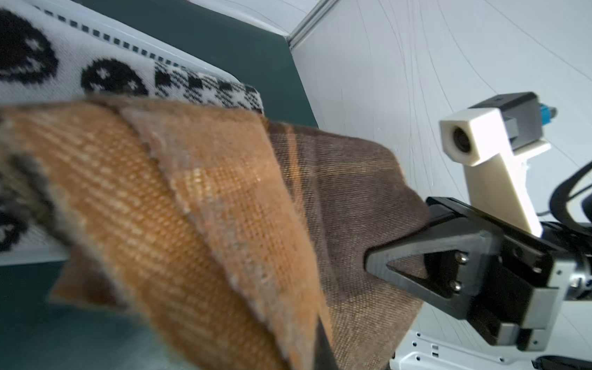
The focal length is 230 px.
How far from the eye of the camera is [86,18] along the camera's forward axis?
10.66 inches

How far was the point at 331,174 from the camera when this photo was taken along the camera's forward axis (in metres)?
0.15

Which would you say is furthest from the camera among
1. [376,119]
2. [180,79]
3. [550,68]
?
[376,119]

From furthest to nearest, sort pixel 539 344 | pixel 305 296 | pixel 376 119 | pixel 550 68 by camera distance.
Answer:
pixel 376 119 > pixel 550 68 > pixel 539 344 > pixel 305 296

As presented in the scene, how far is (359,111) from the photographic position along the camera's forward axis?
26.96 inches

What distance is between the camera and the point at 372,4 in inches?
24.57

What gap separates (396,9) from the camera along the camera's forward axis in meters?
0.59

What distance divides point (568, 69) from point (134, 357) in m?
0.82

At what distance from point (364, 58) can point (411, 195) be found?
0.60m

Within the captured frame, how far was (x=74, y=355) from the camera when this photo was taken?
0.838 ft

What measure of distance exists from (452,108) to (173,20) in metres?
0.64

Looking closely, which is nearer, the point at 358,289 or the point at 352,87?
the point at 358,289

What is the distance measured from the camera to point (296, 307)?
79mm

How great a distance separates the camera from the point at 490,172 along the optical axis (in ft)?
0.55

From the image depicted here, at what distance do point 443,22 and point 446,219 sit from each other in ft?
1.87

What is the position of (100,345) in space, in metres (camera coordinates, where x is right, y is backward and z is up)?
(-0.228, -0.270, -0.175)

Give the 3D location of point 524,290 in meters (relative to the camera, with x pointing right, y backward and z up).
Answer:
(0.137, -0.144, -0.060)

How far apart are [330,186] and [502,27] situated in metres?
0.61

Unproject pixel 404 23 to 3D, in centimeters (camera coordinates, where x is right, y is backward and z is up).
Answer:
(27.1, -58.9, 38.0)

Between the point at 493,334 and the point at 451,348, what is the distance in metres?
0.33

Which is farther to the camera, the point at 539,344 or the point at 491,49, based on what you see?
the point at 491,49

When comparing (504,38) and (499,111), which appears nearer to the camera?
(499,111)

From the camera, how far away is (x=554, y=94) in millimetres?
452
